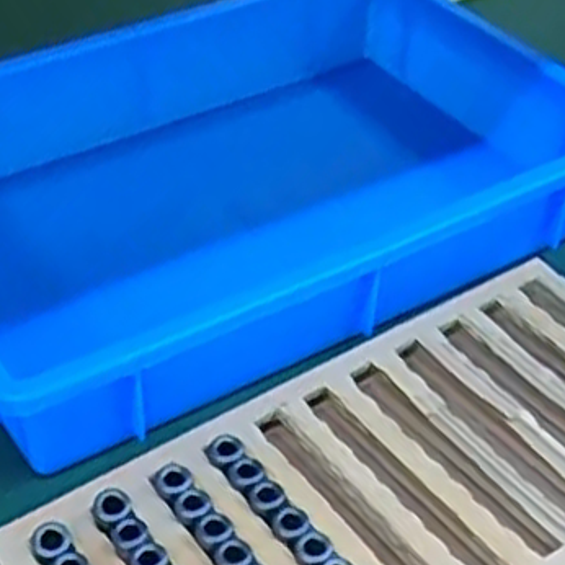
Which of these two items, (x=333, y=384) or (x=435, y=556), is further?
(x=333, y=384)

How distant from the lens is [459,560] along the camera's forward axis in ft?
1.542

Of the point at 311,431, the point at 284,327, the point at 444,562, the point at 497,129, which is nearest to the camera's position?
the point at 444,562

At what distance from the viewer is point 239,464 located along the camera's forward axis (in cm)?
49.9

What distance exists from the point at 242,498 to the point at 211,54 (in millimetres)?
370

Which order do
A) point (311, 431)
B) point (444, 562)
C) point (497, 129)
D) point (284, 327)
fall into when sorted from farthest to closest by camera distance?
1. point (497, 129)
2. point (284, 327)
3. point (311, 431)
4. point (444, 562)

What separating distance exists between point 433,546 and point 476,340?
13.9 centimetres

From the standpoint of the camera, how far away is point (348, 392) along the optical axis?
54.4 cm

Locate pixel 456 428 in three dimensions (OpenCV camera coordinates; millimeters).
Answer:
(89, 74, 534)

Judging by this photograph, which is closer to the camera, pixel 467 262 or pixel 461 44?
pixel 467 262

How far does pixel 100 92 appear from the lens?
0.720m

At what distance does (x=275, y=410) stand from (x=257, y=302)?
9.8 cm

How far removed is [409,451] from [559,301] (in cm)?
14.5

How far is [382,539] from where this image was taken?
19.17 inches

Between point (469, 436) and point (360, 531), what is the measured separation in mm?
79

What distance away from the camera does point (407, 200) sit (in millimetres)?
664

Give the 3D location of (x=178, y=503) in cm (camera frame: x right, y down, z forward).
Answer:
(-4.8, 10.2, 48.3)

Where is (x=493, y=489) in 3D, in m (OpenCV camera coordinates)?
(0.103, 0.100, 0.507)

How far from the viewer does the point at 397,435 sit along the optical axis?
52.6cm

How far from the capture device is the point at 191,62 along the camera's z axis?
744mm

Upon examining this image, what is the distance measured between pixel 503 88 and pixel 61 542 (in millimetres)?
423

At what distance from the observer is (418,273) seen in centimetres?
64.5
